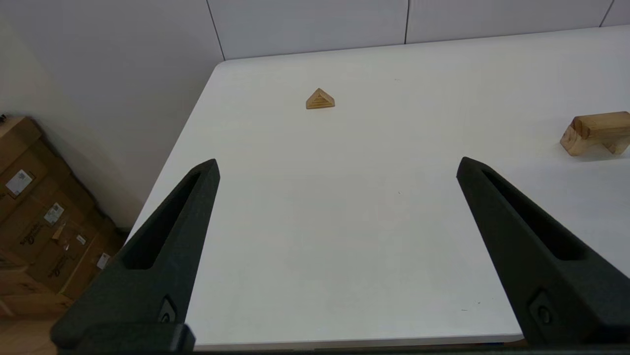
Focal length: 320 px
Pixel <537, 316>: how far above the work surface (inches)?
8.0
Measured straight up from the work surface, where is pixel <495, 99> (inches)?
0.0
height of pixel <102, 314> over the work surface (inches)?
9.1
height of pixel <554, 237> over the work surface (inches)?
8.4
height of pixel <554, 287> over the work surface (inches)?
8.4
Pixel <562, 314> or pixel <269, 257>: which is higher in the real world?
pixel <562, 314>
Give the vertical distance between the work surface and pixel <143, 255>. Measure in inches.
8.8
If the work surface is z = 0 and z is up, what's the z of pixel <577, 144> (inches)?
0.8
